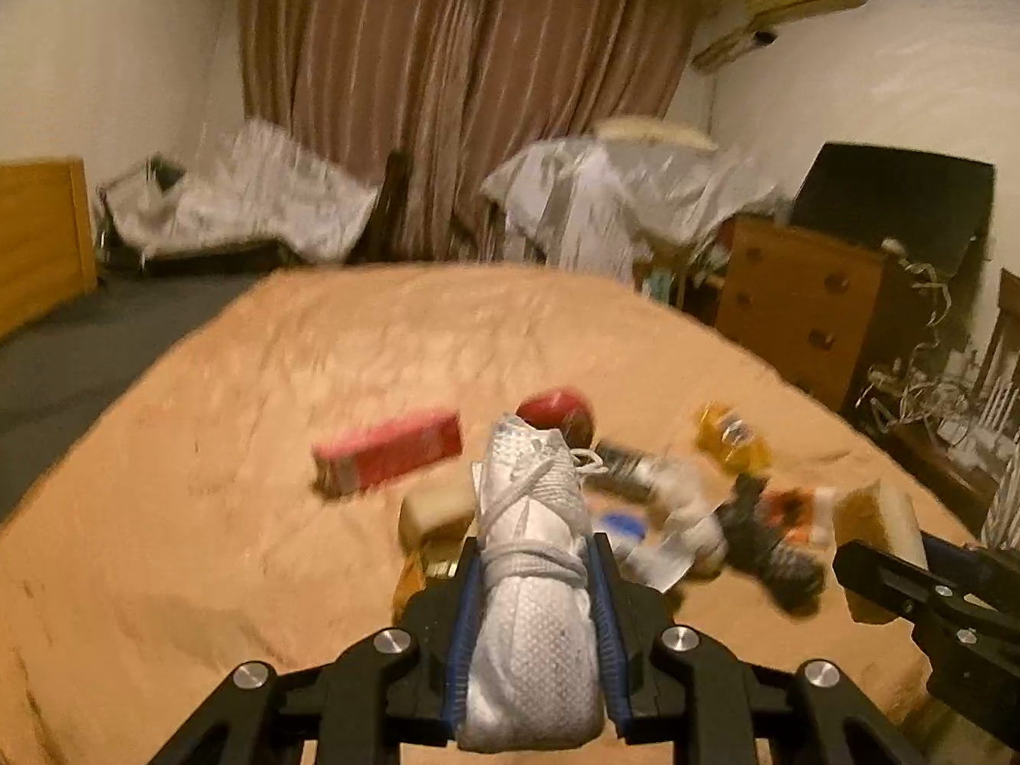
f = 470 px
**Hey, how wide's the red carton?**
0.05m

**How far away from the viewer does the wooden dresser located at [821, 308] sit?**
1.25m

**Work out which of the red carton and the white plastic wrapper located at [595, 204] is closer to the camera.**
the red carton

